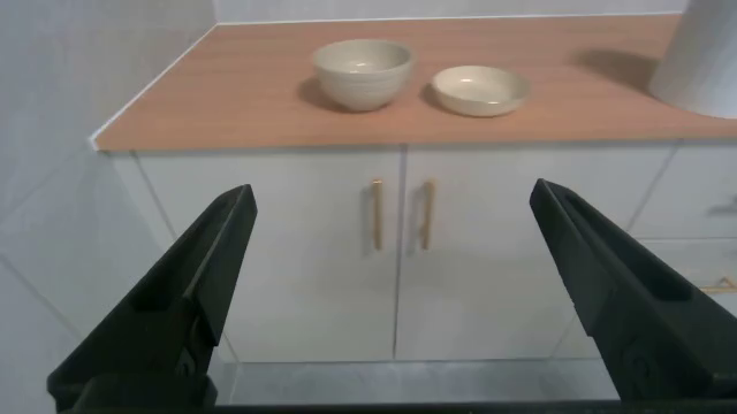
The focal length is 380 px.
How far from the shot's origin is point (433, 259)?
696mm

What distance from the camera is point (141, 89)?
1.902 ft

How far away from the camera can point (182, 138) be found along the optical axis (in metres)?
0.492

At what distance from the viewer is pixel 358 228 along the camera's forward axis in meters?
0.636

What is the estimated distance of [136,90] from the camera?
57.1 centimetres

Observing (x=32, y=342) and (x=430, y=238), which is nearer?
(x=32, y=342)

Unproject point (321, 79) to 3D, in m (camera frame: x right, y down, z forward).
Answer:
(-0.063, -0.181, 0.514)

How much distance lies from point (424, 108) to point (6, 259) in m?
0.521

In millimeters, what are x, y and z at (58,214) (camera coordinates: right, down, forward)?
(-366, 4, 439)

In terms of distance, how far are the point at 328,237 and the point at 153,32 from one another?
0.445 metres

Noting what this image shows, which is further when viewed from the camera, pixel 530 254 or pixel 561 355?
pixel 561 355

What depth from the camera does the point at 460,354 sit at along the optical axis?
0.977m

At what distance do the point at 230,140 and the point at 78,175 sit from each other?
19.1cm

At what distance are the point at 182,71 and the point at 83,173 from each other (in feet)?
0.920

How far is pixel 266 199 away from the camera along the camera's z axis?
23.16 inches

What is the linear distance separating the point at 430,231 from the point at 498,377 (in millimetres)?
592

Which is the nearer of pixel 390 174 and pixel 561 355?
pixel 390 174

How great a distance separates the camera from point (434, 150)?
20.87 inches

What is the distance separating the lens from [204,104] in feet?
1.835

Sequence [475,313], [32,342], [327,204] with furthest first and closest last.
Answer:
[475,313] → [327,204] → [32,342]

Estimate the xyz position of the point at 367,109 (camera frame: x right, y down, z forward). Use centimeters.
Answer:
(0.1, -14.4, 53.3)

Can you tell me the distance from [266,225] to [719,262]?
0.869 meters

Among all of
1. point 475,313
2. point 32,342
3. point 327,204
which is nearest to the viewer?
point 32,342
